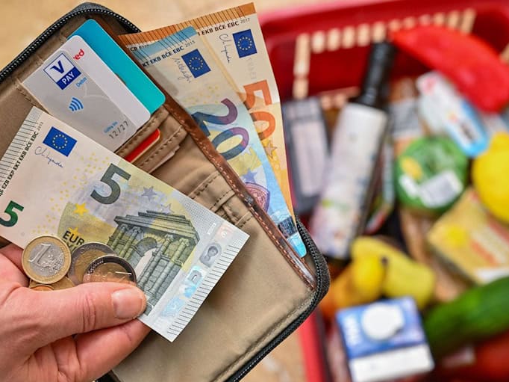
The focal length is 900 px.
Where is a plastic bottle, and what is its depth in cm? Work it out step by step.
Location: (353, 158)
Edge pixels: (328, 256), (384, 42)
Size in the image = √((384 − 328)² + (256 − 42)²) = 221 px
Physical size ≈ 23.8 cm
Distance from the camera = focal length × physical size / size in the image = 900 × 23.8 / 221 = 96.9 cm
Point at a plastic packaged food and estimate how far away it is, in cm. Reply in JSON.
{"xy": [483, 242], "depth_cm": 97.1}
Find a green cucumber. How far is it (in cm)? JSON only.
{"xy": [492, 306], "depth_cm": 93.1}
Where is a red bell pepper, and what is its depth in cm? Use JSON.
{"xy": [463, 63], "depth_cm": 98.2}
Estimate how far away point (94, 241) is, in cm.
74.3
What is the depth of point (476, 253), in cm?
96.8
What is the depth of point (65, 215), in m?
0.74
